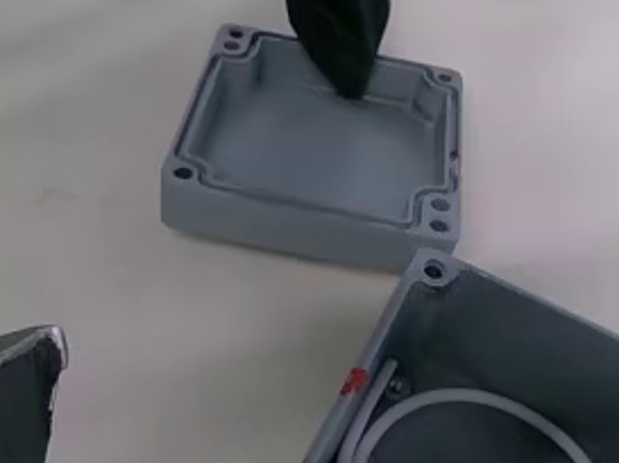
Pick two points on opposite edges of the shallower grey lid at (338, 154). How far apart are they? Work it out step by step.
Real span ≈ 7.3 cm
Opposite edges: (184, 125), (458, 177)
Span in pixels = sqrt((458 - 184)^2 + (177 - 125)^2) = 279 px
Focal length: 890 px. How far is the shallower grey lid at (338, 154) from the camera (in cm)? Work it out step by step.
Distance from the camera = focal length * real span / span in pixels = 890 * 7.3 / 279 = 23.3 cm
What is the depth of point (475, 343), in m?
0.192
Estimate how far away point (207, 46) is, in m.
0.266
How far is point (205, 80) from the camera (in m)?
0.236
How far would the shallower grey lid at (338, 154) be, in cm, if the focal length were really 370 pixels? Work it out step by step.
Distance from the camera = focal length * real span / span in pixels = 370 * 7.3 / 279 = 9.7 cm
